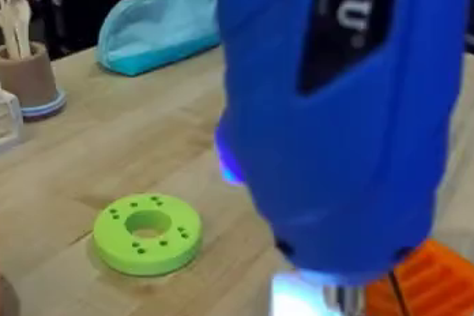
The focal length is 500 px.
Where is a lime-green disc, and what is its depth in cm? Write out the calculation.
Position in the image: (147, 224)
Endpoints: (94, 234), (200, 234)
Apparent size = 200 − 94 = 106 px
Actual size ≈ 8.5 cm
Distance = focal length × actual size ÷ apparent size = 500 × 8.5 ÷ 106 = 40.1 cm
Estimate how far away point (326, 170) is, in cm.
10.6
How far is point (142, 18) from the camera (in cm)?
67.6
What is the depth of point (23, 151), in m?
0.52
